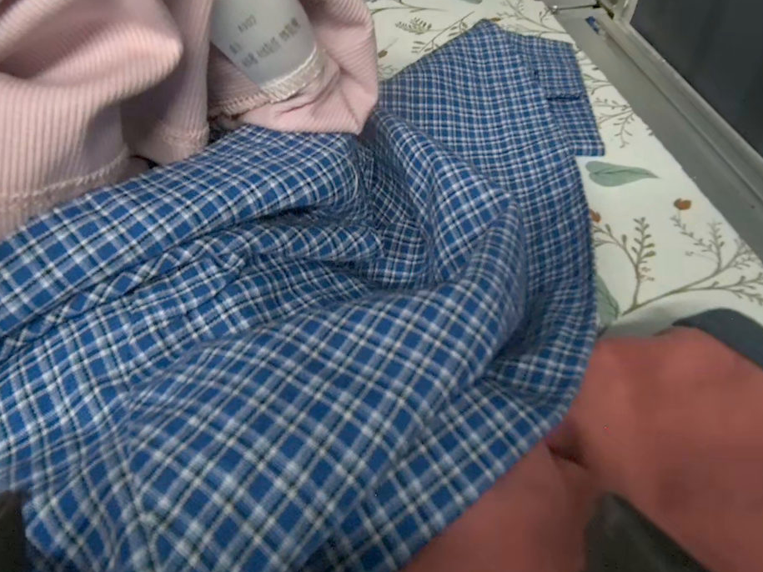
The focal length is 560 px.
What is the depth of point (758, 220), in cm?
27.6
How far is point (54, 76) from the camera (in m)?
0.146
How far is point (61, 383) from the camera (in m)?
0.140
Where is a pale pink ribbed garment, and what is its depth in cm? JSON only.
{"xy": [32, 67], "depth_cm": 14.6}
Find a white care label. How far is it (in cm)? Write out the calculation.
Position in the image: (260, 30)
Edge pixels: (234, 62), (301, 6)
Span in the image = sqrt((301 - 234)^2 + (62 - 6)^2) = 87 px
Real span ≈ 2.7 cm
Depth = focal length * real span / span in the image = 560 * 2.7 / 87 = 17.4 cm
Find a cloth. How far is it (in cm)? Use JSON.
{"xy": [260, 356], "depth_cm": 12.8}
